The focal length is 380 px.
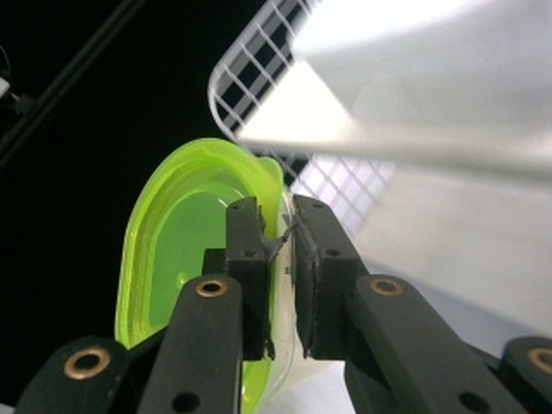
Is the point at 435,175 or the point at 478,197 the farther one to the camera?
the point at 435,175

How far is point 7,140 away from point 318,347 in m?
1.102

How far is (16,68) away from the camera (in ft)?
2.976

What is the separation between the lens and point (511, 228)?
32.9cm

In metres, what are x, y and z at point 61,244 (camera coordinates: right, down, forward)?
(-0.599, 0.104, 0.991)

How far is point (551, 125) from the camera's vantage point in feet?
0.475

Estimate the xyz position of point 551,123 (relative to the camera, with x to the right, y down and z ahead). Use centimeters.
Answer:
(10.0, -3.0, 14.5)

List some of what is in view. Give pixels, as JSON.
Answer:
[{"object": "bowl", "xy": [171, 240]}]

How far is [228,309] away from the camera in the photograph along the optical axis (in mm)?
67

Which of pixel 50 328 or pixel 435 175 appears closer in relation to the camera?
pixel 435 175

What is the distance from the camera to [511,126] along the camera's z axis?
0.156m

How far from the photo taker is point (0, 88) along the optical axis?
89.2 centimetres

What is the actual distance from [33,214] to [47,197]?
58 mm

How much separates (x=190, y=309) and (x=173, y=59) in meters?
1.152

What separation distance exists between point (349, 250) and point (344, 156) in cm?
15.5

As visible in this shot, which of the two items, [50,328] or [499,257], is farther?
[50,328]

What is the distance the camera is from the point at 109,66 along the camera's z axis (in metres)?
1.007

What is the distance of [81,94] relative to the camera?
3.210 feet
